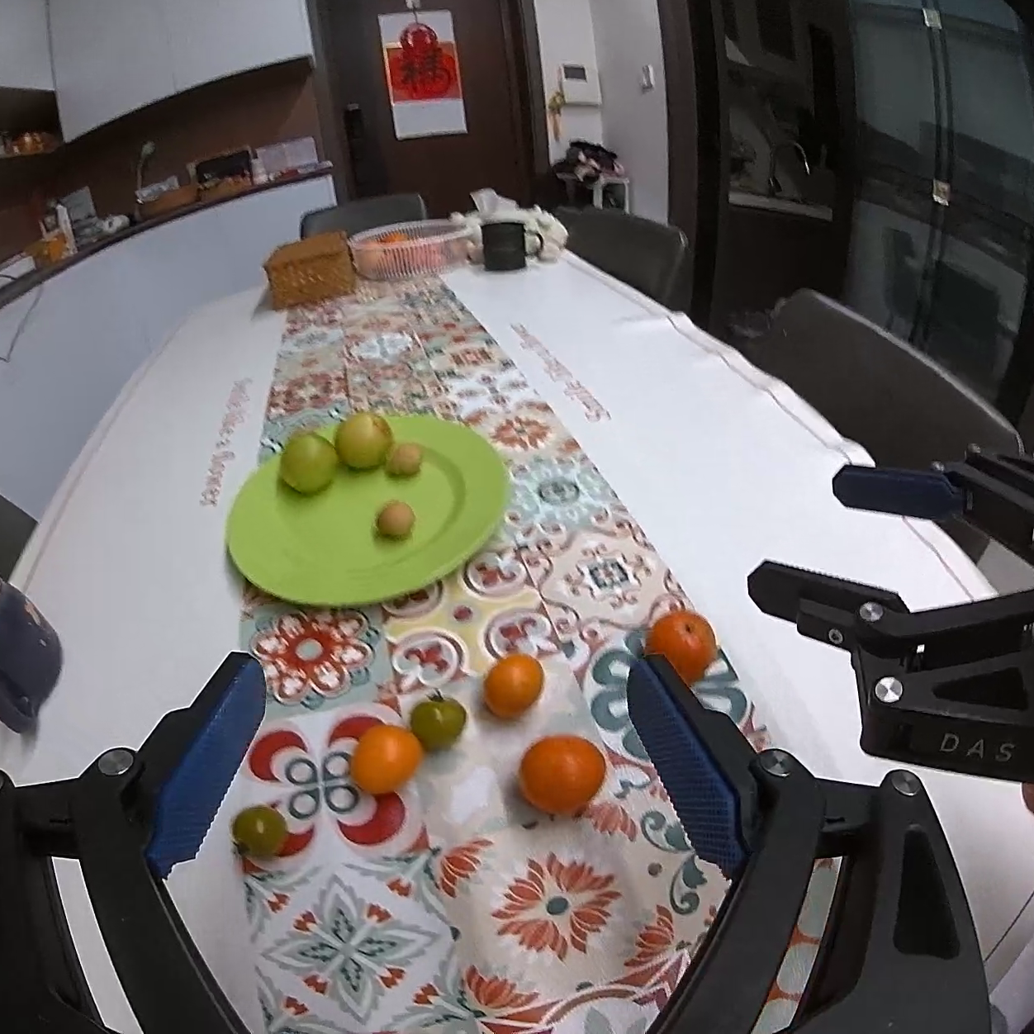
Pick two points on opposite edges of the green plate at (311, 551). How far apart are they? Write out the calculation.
Actual size ≈ 20.9 cm
Edges: (234, 562), (504, 467)
Size in the image = √((504 - 234)² + (562 - 467)²) = 286 px
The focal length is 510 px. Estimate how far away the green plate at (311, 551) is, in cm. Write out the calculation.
Distance from the camera = focal length · actual size / size in the image = 510 · 20.9 / 286 = 37.3 cm
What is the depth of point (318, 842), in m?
0.21
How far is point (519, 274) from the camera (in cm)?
84.6
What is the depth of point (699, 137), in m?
1.29
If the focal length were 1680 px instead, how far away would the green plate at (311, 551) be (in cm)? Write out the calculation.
Distance from the camera = focal length · actual size / size in the image = 1680 · 20.9 / 286 = 122.8 cm
